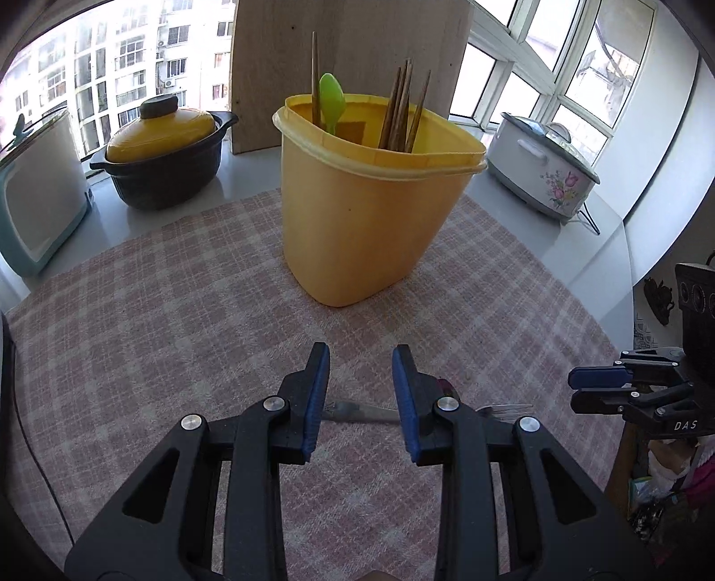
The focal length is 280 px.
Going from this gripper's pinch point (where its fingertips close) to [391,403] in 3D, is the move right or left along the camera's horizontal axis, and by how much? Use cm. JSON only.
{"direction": "right", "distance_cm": 2.4}

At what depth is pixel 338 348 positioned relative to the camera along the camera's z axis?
20.7cm

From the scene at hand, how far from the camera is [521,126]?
40.5 cm

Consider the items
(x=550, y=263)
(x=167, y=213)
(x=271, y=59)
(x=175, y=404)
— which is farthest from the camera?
(x=550, y=263)

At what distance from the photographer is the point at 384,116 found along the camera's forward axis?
0.715 feet

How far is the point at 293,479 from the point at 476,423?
13.4cm

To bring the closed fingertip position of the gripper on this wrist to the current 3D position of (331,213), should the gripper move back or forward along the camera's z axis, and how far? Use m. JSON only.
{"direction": "forward", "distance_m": 0.021}

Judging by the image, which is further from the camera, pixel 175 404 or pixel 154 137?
pixel 154 137

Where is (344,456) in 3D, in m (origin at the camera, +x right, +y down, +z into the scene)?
(-0.009, 0.115, 0.155)

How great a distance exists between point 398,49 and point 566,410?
0.634m

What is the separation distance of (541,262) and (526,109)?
138.5cm

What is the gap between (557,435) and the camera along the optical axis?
0.606 ft

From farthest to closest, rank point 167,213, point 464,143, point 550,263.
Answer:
1. point 550,263
2. point 167,213
3. point 464,143

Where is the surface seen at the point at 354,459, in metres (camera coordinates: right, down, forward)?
(-0.003, 0.117, 0.155)

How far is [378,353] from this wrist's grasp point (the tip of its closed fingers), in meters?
0.085

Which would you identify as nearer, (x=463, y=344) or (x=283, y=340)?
(x=283, y=340)

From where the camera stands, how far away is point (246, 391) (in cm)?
16.8

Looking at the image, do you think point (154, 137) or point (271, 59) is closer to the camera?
point (154, 137)

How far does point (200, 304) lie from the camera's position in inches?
7.87

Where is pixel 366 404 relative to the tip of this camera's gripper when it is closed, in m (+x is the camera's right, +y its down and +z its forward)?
(0.005, 0.052, 0.052)

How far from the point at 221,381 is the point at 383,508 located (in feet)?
0.462

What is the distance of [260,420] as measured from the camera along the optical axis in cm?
6.9

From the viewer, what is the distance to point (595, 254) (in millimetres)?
470

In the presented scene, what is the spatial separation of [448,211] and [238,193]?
0.803 feet

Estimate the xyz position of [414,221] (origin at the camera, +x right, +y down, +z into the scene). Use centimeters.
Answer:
(3.6, -3.9, 17.4)

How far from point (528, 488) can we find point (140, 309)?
0.266 m

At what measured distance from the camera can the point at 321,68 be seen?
0.346m
